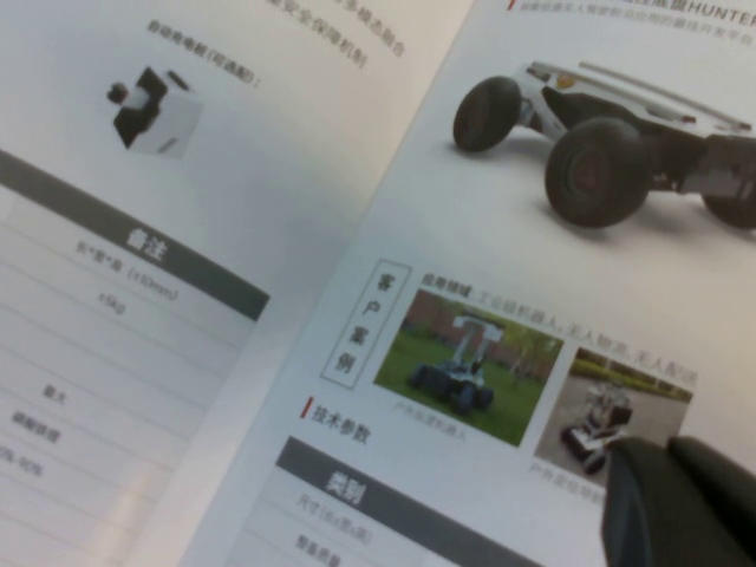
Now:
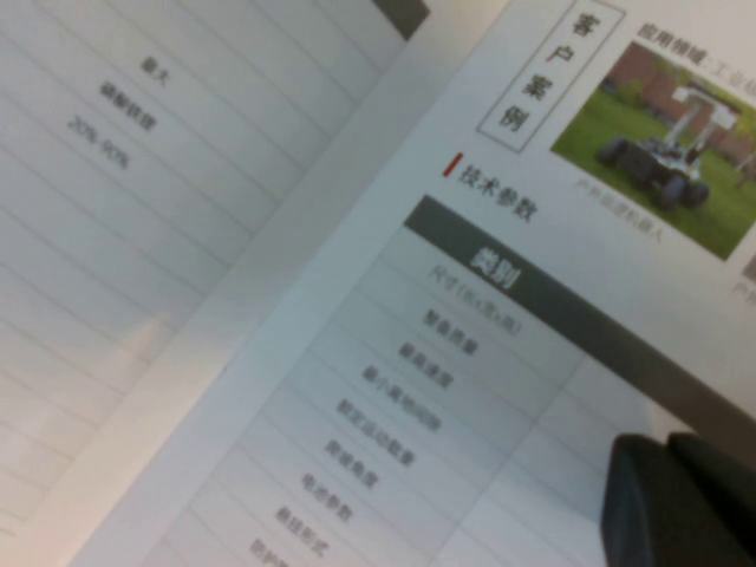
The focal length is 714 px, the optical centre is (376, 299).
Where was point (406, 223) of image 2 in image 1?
[277, 463]
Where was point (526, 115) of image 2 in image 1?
[353, 358]
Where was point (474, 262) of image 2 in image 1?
[329, 486]
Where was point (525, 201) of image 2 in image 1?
[360, 427]
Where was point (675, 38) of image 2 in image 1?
[447, 281]
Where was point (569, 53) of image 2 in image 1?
[377, 306]
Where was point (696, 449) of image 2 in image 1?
on the gripper
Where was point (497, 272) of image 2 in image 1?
[348, 491]
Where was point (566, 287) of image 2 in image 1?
[403, 493]
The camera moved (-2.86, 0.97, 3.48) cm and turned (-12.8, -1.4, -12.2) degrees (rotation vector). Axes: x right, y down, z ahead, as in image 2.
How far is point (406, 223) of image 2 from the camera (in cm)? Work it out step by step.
Match in image 1: (277, 463)
Lens distortion: small
With the camera's turn undone = (277, 463) rotated by (12.8, 1.4, 12.2) degrees = (282, 280)
Shift in x = 282 - 406 = -124 px
Pixels from centre = 282 - 376 = -94 px
Depth = (focal length × move right - pixels from centre × move ahead) / shift = (714 × (-2.86) - (-94) × 3.48) / (-124) = (-2042.04 - (-327.12)) / (-124) = -1714.92 / (-124) = 13.8 cm
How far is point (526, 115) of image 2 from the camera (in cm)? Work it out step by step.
Match in image 1: (353, 358)
Lens distortion: small
With the camera's turn undone = (353, 358) rotated by (12.8, 1.4, 12.2) degrees = (375, 195)
Shift in x = 375 - 526 = -151 px
Pixels from centre = 375 - 376 = -1 px
Depth = (focal length × move right - pixels from centre × move ahead) / shift = (714 × (-2.86) - (-1) × 3.48) / (-151) = (-2042.04 - (-3.48)) / (-151) = -2038.56 / (-151) = 13.5 cm
